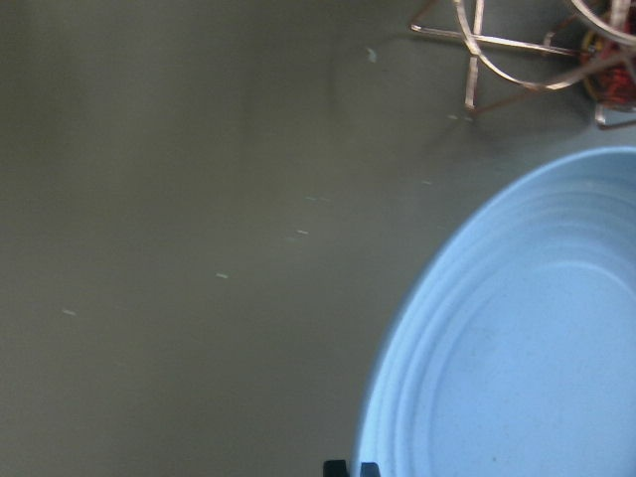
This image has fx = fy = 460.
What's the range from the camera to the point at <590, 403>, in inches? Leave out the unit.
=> 8.4
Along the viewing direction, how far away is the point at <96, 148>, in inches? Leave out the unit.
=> 10.3
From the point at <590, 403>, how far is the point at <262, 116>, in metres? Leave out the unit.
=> 0.230
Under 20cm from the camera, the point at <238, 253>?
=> no
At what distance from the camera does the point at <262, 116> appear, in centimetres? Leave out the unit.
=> 27.9
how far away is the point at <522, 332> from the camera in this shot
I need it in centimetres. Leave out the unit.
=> 20.5
